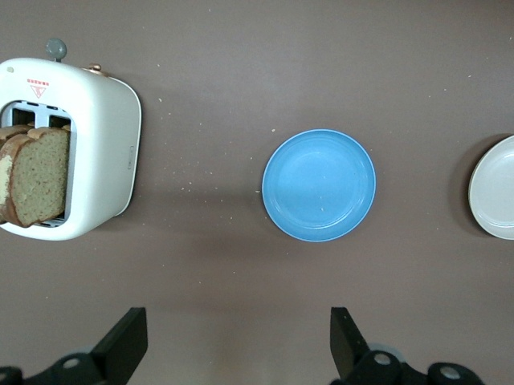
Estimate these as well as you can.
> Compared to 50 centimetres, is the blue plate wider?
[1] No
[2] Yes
1
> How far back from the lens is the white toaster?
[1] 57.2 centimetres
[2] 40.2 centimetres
2
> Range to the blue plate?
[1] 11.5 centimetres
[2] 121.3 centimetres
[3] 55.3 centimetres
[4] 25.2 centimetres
3
